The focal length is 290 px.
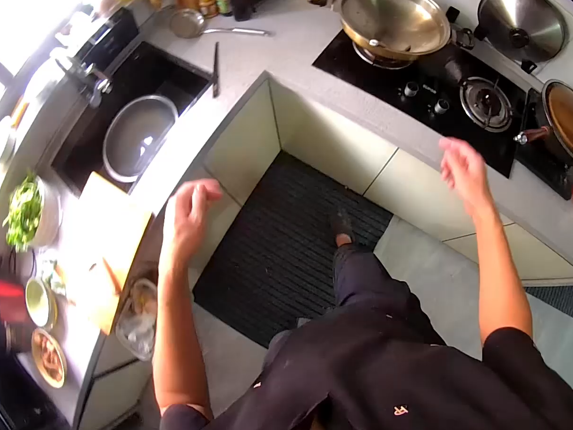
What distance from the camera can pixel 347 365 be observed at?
302 millimetres

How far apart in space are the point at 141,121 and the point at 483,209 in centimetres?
114.0

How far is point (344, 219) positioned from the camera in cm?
144.5

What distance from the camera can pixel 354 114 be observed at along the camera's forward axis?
2.568 ft

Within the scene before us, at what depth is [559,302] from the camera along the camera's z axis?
1.346 meters

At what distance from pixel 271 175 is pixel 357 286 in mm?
936

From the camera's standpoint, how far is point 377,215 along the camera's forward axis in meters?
1.484

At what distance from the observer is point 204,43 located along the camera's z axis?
88.3 cm

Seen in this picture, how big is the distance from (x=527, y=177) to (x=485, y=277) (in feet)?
1.943

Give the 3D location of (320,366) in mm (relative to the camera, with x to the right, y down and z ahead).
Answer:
(35, 190, 327)

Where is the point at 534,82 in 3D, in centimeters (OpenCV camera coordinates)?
(94.3, -50.9, 73.4)

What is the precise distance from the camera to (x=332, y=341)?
0.380 meters

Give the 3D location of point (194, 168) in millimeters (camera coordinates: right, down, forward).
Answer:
(-279, -132, 834)

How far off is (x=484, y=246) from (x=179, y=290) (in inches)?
18.87

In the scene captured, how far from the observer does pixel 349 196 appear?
1.481 metres

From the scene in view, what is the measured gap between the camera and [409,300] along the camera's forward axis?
1.861 ft
